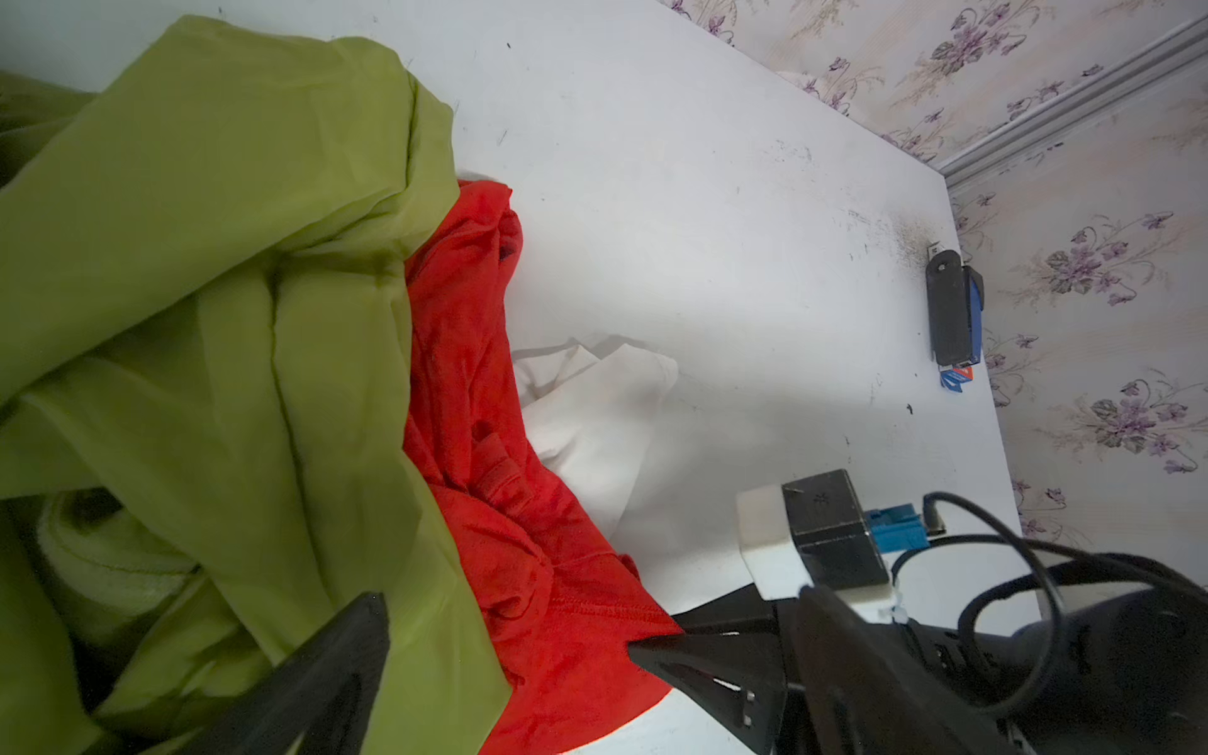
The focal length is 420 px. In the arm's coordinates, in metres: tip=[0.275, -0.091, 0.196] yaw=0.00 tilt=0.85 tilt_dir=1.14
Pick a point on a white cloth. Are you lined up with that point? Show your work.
White cloth: at (589, 419)
Where the gripper would land if lowered straight down: (481, 560)
Error right in the picture ≈ 0.075 m
Error up in the picture ≈ 0.074 m
Picture right, in the arm's axes = (cos(yaw), sin(yaw)) = (cos(0.00), sin(0.00)) = (1.000, 0.000)
Picture up, in the arm's axes = (-sin(yaw), cos(yaw)) = (0.000, 1.000)
Move = error right × picture right + error up × picture up = 0.075 × (1.000, 0.000) + 0.074 × (0.000, 1.000) = (0.075, 0.074) m
Target = tip + move = (0.275, -0.091) + (0.075, 0.074) = (0.350, -0.017) m
Length of the move = √(0.075² + 0.074²) = 0.105 m
Lined up (within 0.02 m)? 0.105 ≥ 0.02, so no
